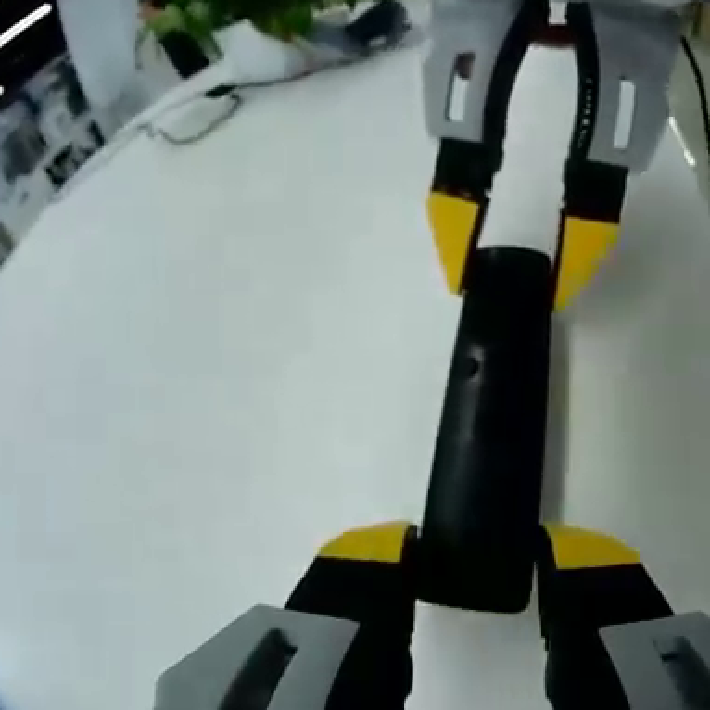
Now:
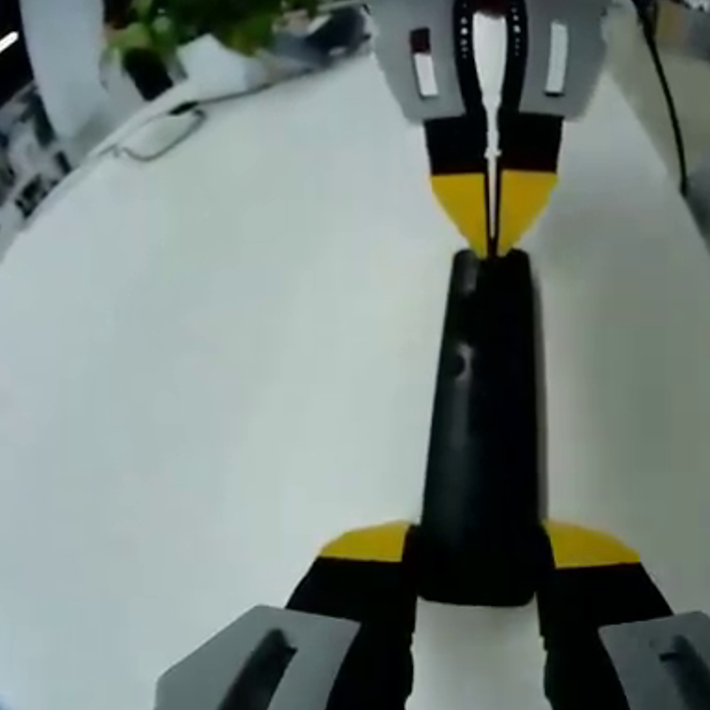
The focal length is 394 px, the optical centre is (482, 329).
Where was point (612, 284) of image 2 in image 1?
[636, 308]
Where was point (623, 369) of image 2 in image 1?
[638, 395]
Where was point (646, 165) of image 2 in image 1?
[679, 184]
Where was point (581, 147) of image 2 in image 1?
hidden
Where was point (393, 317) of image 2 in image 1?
[421, 327]
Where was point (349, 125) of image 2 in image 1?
[386, 121]
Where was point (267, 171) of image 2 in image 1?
[303, 165]
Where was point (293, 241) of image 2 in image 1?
[326, 241]
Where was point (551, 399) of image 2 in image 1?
[566, 420]
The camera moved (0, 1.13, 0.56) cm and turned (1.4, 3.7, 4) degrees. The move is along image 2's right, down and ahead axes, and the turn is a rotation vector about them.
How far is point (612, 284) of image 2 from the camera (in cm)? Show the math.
In image 1: (636, 308)
Lens distortion: too large to triangulate
Depth by eye ≈ 18.7 cm
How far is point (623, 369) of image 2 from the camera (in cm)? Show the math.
In image 1: (638, 395)
Lens distortion: too large to triangulate
Depth by eye ≈ 15.9 cm
